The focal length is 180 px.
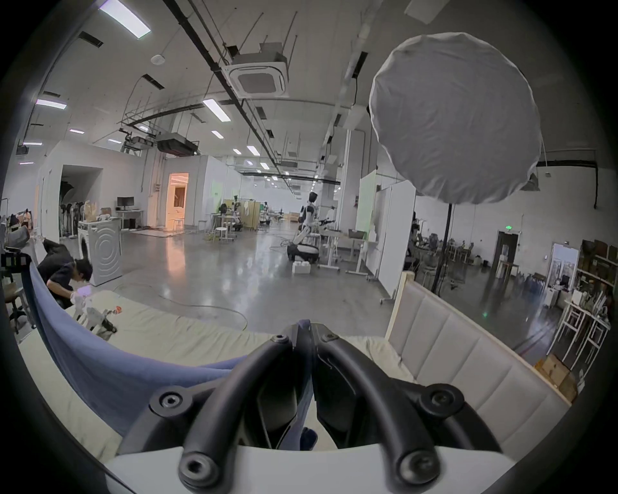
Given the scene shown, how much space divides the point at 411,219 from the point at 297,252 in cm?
236.8

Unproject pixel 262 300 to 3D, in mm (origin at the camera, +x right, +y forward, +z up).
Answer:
(-585, 2179, -658)

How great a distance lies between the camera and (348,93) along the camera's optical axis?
3577mm

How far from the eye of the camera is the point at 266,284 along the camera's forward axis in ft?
8.812

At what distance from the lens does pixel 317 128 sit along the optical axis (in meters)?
5.890

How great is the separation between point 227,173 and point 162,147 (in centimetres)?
293.7

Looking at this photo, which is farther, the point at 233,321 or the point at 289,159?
the point at 289,159

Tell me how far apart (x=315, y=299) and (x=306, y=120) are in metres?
6.293

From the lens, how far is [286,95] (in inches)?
100.59

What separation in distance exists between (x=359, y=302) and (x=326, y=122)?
6108 mm

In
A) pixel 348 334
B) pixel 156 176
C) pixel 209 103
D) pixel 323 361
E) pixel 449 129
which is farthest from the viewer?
pixel 156 176

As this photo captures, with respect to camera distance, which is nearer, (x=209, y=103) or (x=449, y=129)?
(x=449, y=129)

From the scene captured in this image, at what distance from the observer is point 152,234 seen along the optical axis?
4.659 meters

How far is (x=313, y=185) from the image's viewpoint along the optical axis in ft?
21.917

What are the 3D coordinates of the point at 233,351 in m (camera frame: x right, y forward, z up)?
(-0.338, 0.691, -0.464)

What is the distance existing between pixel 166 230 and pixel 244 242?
3.506 meters

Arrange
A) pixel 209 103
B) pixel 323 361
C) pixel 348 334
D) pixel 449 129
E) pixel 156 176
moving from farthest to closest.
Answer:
1. pixel 156 176
2. pixel 209 103
3. pixel 348 334
4. pixel 449 129
5. pixel 323 361

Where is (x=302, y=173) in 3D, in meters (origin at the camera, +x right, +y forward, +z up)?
(-0.290, 6.940, 2.950)

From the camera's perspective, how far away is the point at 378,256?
3.315m

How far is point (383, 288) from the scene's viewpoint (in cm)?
295.8

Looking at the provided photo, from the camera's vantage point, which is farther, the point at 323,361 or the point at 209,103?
the point at 209,103

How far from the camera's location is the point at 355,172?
5.275 m

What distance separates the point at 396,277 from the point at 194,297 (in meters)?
2.729
